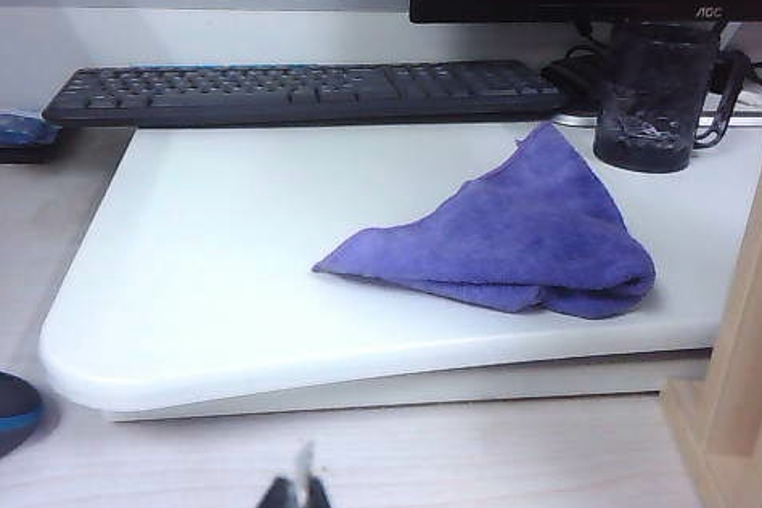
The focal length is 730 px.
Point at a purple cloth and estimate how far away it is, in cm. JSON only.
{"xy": [512, 233], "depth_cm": 38.3}
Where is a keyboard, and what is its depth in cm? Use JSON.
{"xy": [303, 90], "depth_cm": 64.0}
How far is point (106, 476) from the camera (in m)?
0.333
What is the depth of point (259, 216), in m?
0.460
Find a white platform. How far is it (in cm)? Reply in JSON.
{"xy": [214, 288], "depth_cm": 38.1}
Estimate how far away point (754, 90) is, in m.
0.743
